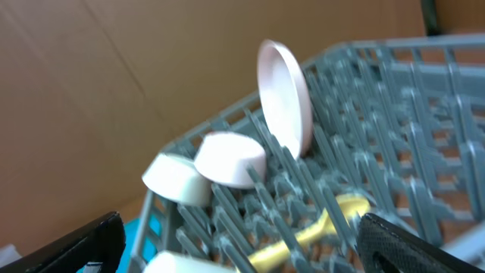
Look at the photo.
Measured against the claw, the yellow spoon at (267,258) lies right.
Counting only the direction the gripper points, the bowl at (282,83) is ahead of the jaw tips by 34 cm.
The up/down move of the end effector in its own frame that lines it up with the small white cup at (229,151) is 10 cm down.
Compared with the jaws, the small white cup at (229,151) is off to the left.
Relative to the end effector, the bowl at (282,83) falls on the right.
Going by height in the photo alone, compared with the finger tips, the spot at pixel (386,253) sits lower.
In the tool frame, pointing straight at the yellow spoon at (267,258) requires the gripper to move down.
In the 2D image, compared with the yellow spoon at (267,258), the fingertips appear higher.
